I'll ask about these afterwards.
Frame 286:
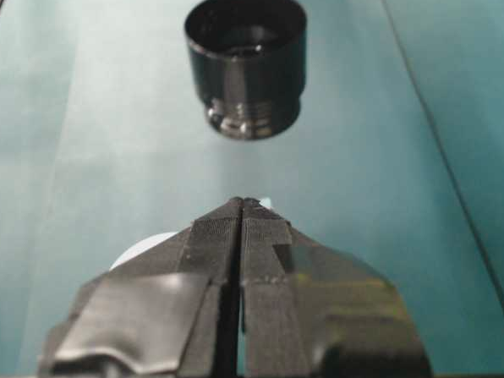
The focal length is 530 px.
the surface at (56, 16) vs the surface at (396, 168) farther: surface at (56, 16)
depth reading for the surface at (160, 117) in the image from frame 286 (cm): 51
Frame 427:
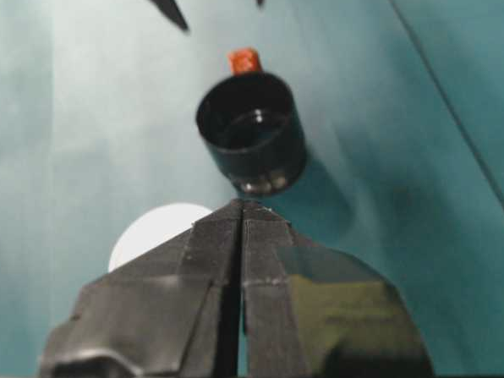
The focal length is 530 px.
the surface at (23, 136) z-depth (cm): 52
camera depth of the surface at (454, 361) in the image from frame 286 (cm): 33
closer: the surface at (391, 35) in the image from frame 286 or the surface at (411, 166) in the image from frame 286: surface at (411, 166) in the image from frame 286
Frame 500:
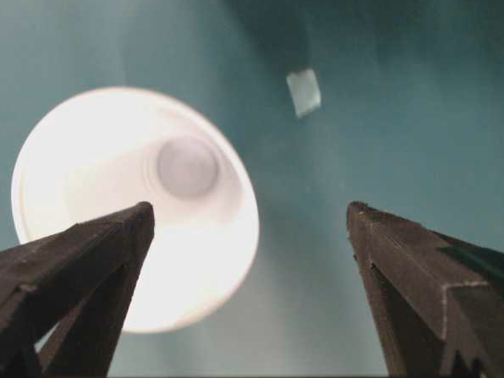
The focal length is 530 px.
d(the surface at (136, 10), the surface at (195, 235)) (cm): 10
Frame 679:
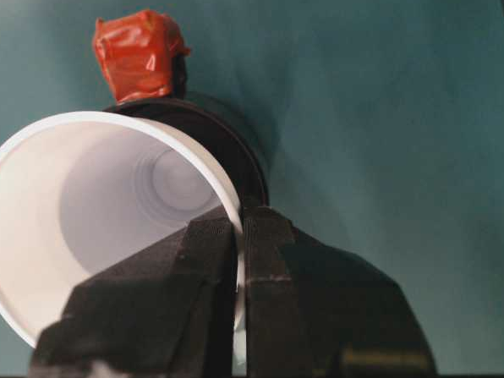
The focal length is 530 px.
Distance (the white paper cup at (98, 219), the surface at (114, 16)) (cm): 10
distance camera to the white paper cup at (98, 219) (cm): 17
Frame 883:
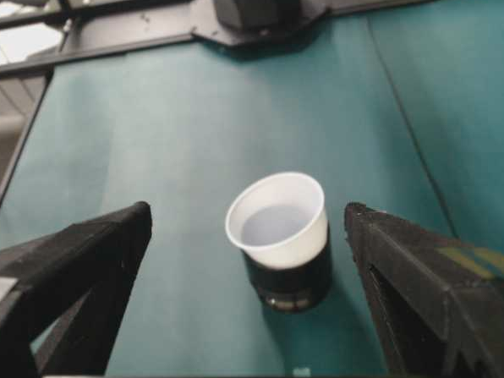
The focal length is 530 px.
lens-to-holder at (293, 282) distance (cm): 40
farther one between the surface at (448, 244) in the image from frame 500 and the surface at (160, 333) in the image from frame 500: surface at (160, 333) in the image from frame 500
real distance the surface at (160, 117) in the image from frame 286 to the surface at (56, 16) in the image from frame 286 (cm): 25
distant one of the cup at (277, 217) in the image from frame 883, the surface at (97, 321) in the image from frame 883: cup at (277, 217) in the image from frame 883
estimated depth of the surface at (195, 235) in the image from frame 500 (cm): 24
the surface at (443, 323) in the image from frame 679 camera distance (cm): 25
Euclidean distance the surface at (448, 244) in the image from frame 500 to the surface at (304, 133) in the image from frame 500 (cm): 15
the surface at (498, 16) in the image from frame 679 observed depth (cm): 22
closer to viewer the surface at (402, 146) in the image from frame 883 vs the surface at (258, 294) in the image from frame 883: surface at (258, 294) in the image from frame 883
